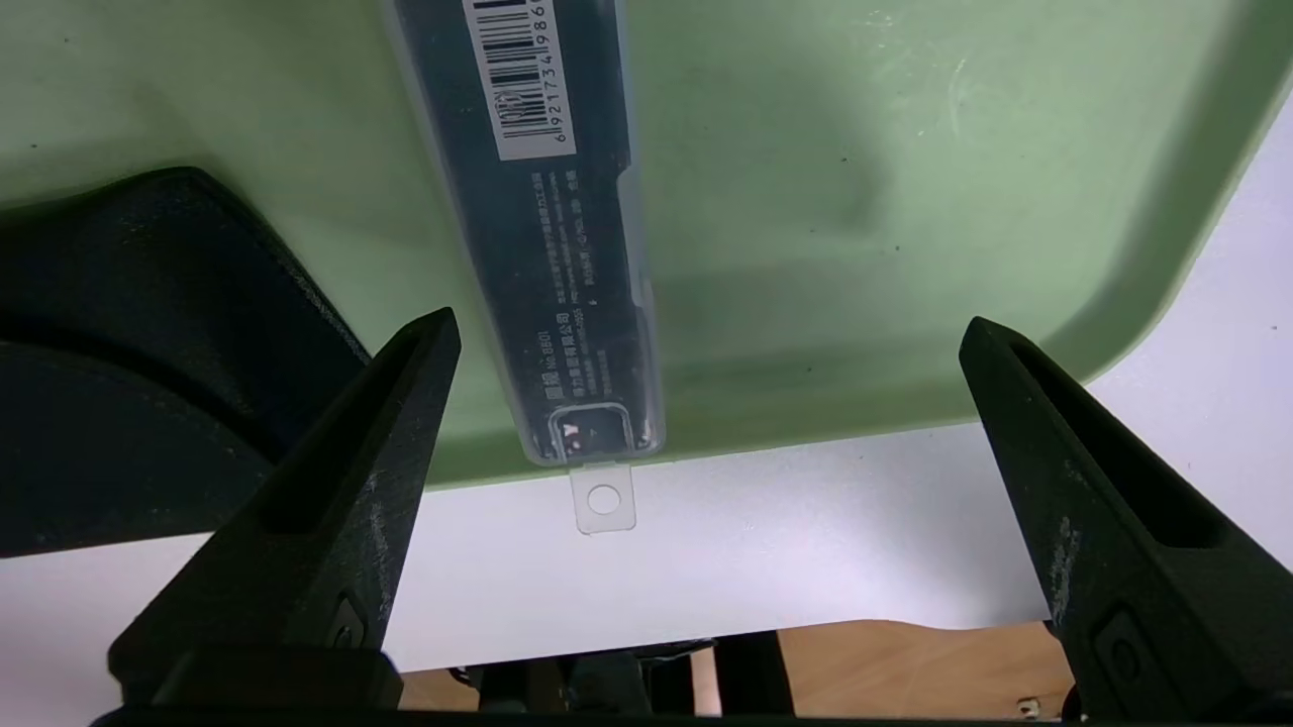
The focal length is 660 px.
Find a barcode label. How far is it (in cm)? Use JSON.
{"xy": [536, 127], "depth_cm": 10.8}
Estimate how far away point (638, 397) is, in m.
0.152
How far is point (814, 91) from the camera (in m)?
0.126
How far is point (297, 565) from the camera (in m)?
0.073
